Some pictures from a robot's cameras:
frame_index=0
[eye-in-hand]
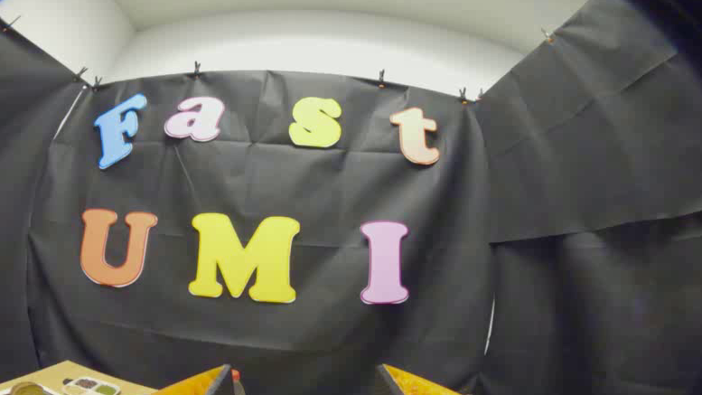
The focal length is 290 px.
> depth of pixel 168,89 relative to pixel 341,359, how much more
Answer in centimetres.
20.3
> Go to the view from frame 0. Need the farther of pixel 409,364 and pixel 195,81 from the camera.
pixel 195,81
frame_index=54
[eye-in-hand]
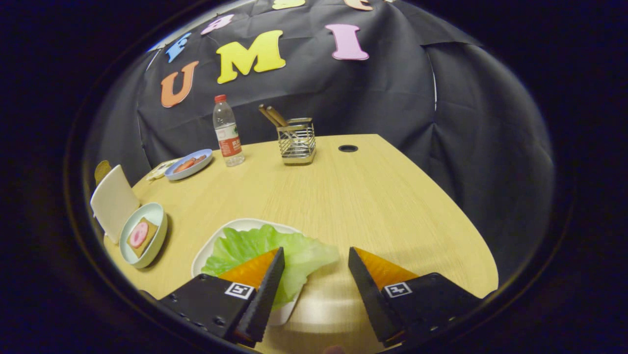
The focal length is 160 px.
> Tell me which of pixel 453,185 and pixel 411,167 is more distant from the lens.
pixel 453,185
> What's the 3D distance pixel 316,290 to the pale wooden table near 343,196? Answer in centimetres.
16.7
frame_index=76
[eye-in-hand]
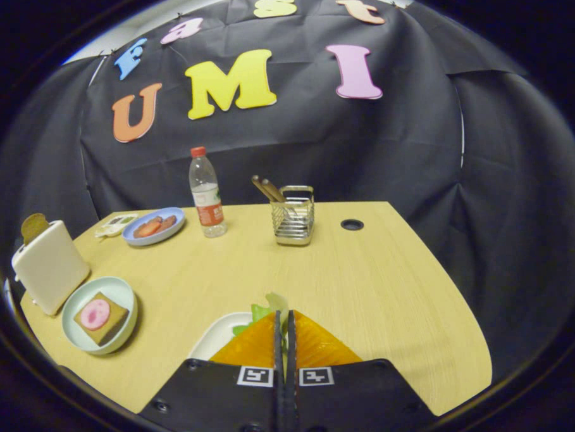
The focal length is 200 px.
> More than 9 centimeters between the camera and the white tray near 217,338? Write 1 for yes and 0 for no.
1
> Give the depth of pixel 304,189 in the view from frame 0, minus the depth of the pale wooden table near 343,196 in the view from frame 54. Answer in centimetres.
72.0
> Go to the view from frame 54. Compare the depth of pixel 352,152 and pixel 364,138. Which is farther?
pixel 364,138
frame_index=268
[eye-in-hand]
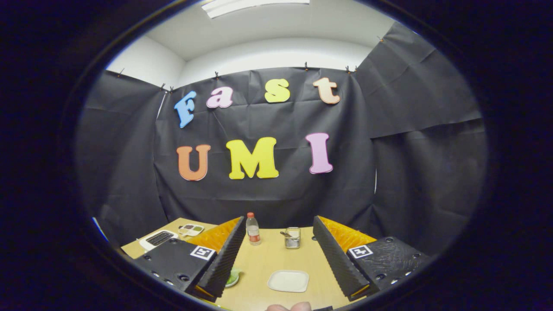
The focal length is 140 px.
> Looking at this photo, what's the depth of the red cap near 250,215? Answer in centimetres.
58.8
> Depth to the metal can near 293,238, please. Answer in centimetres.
55.9
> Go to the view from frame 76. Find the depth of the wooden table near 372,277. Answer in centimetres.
28.8
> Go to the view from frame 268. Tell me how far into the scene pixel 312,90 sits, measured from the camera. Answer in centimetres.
93.2
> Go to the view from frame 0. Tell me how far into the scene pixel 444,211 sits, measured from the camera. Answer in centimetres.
100.7
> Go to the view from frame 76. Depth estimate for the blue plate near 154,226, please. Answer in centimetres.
48.8
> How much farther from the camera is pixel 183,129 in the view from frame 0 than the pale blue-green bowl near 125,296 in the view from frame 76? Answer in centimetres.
70.6
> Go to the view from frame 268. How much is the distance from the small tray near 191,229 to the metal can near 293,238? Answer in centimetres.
65.2
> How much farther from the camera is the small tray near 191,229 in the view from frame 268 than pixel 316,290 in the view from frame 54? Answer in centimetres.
52.8
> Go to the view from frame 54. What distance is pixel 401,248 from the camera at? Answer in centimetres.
15.0
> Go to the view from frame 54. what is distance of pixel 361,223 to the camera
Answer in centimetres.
19.6
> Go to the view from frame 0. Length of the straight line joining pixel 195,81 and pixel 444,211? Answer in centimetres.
117.7
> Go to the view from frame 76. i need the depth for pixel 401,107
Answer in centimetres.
54.3
